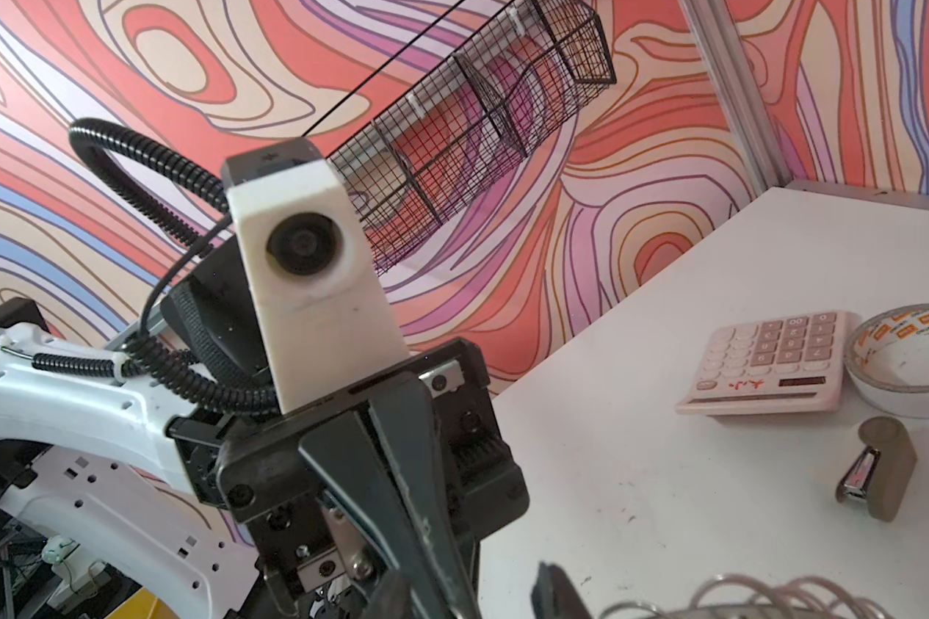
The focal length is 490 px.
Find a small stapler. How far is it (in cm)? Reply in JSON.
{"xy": [881, 460], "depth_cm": 32.4}
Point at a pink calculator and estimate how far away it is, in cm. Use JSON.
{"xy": [774, 360], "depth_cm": 44.1}
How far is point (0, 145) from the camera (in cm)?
58.9
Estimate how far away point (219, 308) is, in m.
0.223
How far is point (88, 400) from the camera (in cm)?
30.5
